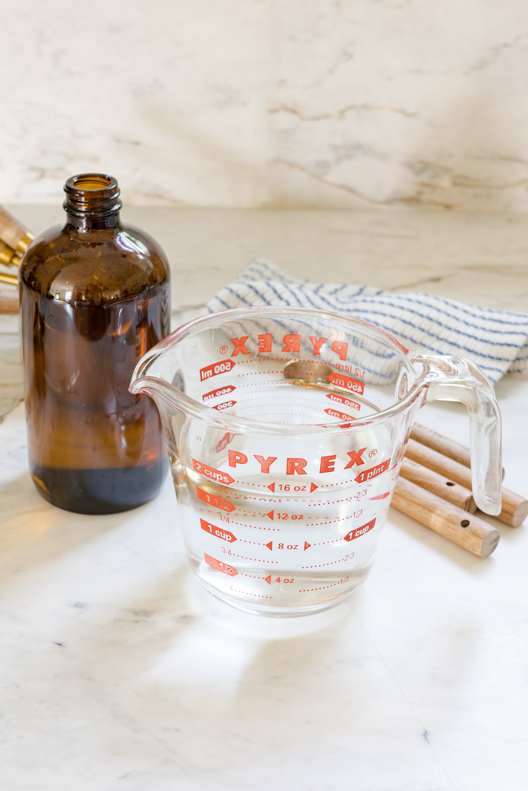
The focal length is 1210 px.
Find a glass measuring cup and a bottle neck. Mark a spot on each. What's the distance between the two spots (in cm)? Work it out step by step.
Glass measuring cup: pixel (297, 447), depth ≈ 55.2 cm
Bottle neck: pixel (92, 201), depth ≈ 54.4 cm
Difference in the image plane ≈ 14.4 cm
Depth difference = 55.2 - 54.4 = 0.8 cm
Total distance = sqrt(difference in the image plane^2 + depth difference^2) = sqrt(14.4^2 + 0.8^2) = 14.4 cm
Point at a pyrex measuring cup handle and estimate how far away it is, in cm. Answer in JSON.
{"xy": [481, 419], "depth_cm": 54.3}
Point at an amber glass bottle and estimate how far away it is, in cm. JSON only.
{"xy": [93, 353], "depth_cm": 56.1}
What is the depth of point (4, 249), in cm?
73.1
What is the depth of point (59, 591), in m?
0.57
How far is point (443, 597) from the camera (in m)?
0.57
